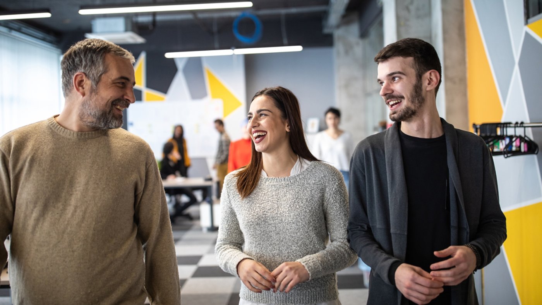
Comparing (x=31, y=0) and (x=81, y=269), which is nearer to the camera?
(x=81, y=269)

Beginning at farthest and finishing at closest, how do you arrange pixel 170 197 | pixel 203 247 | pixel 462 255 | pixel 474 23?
pixel 170 197, pixel 203 247, pixel 474 23, pixel 462 255

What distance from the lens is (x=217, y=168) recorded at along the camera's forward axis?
749cm

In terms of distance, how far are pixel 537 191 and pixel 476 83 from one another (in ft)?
4.58

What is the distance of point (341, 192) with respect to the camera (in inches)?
65.3

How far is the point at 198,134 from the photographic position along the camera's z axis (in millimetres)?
10211

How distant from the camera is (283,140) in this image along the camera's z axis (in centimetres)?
177

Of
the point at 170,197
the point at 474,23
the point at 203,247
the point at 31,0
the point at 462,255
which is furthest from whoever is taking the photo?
the point at 170,197

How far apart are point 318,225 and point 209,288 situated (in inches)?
110

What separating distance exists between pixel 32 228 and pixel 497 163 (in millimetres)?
2788

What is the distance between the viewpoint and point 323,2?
8930 mm

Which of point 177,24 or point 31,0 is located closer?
point 31,0

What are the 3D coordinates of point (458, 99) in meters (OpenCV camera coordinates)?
(1.70, -0.48, 3.83)

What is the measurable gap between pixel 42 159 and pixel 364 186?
112 cm

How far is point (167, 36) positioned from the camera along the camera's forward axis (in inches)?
402

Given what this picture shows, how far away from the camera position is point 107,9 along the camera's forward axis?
5.44 metres

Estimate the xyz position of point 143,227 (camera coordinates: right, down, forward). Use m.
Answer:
(-0.48, 0.28, 1.59)

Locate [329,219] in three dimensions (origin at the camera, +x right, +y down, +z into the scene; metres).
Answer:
(0.23, 0.26, 1.66)

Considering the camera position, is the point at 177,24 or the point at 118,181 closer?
the point at 118,181

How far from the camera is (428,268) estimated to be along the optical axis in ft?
4.67

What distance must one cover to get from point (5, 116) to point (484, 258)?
916cm

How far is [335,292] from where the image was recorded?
168cm

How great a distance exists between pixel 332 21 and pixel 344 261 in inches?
305
